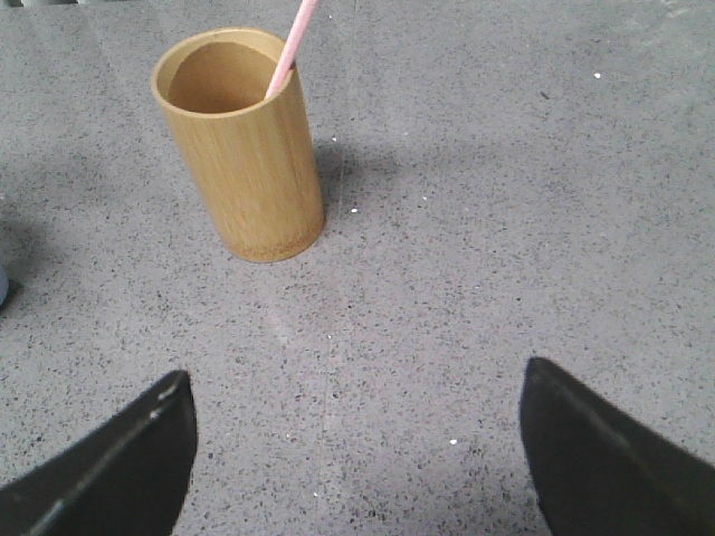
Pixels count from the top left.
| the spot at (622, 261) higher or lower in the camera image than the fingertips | Higher. |
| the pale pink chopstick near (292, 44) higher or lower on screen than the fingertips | Higher. |
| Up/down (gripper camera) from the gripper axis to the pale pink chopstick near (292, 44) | Up. |
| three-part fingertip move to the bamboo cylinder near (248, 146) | Left by 6.1 centimetres; up by 2.1 centimetres; forward by 19.9 centimetres. |
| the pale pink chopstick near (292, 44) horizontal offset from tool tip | Left by 3.6 centimetres. |
